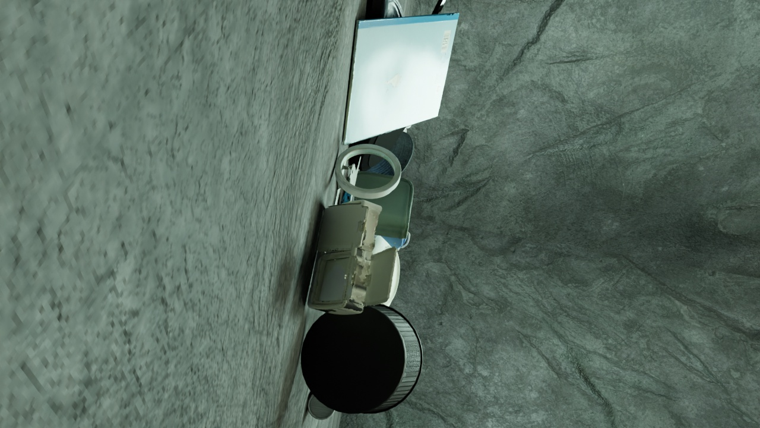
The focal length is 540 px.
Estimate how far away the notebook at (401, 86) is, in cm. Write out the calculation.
Opposite edges: (399, 17), (399, 128)
Real size ≈ 17.3 cm
Apparent size = 128 − 17 = 111 px
Depth = focal length × real size ÷ apparent size = 540 × 17.3 ÷ 111 = 84.2 cm
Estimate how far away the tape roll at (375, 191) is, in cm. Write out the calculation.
Opposite edges: (334, 172), (401, 172)
Real size ≈ 9.4 cm
Apparent size = 401 − 334 = 67 px
Depth = focal length × real size ÷ apparent size = 540 × 9.4 ÷ 67 = 75.8 cm
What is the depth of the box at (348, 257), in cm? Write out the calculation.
Opposite edges: (361, 200), (340, 315)
Real size ≈ 14.2 cm
Apparent size = √((361 − 340)² + (315 − 200)²) = 117 px
Depth = focal length × real size ÷ apparent size = 540 × 14.2 ÷ 117 = 65.5 cm
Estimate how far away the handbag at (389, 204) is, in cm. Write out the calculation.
Opposite edges: (384, 175), (384, 237)
Real size ≈ 11.0 cm
Apparent size = 237 − 175 = 62 px
Depth = focal length × real size ÷ apparent size = 540 × 11.0 ÷ 62 = 95.8 cm
